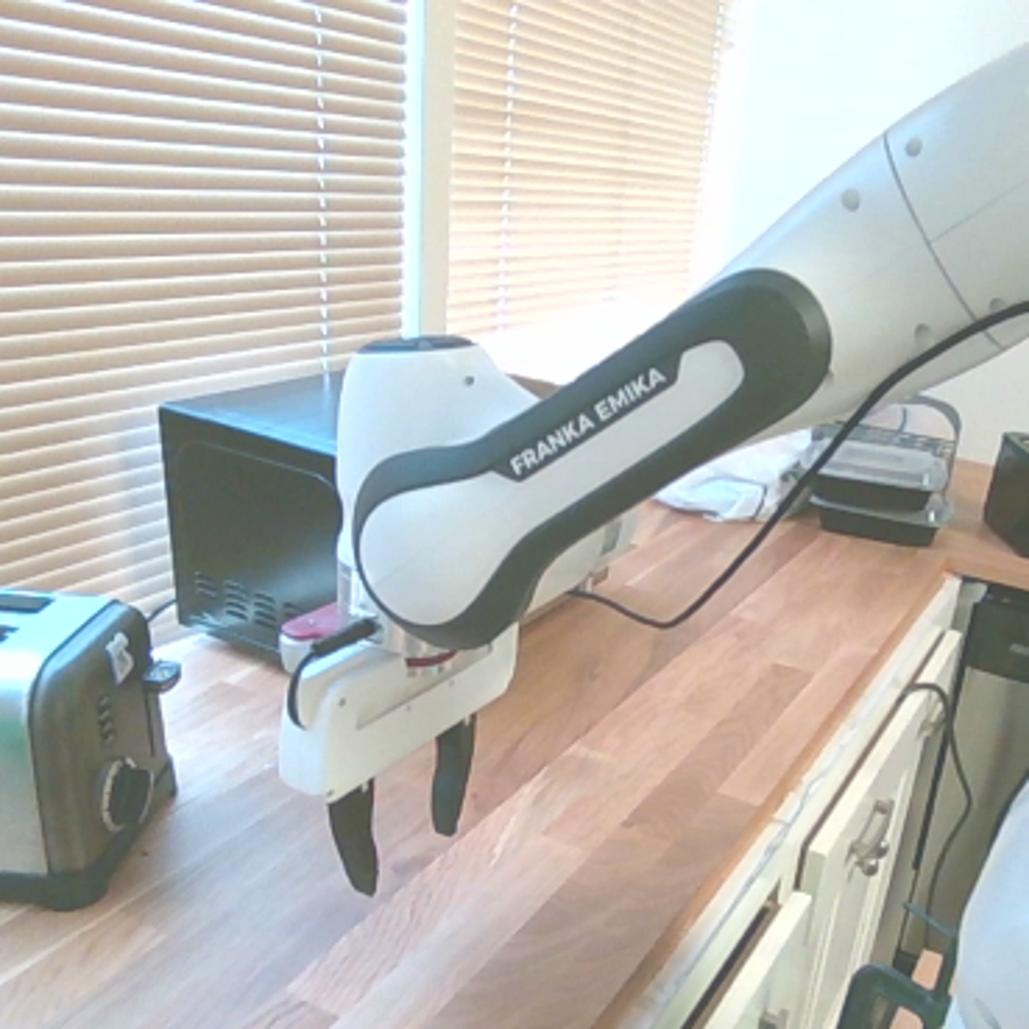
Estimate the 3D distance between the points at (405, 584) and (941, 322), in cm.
26.7
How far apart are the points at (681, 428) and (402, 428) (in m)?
0.200
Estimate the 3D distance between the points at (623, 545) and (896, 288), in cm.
22.6
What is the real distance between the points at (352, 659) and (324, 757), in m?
0.059
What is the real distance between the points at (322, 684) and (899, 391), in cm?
35.0
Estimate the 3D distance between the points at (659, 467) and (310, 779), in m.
0.294
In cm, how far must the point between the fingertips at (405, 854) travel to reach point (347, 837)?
6.9
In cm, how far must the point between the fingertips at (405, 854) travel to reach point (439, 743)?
8.0
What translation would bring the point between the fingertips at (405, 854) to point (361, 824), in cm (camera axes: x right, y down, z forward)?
-1.0, -3.2, -7.7
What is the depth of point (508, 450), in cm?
49.4
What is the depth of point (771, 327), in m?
0.452
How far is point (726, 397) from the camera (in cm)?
46.4
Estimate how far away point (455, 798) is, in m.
0.785
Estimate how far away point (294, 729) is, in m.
0.628
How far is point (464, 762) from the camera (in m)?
0.781
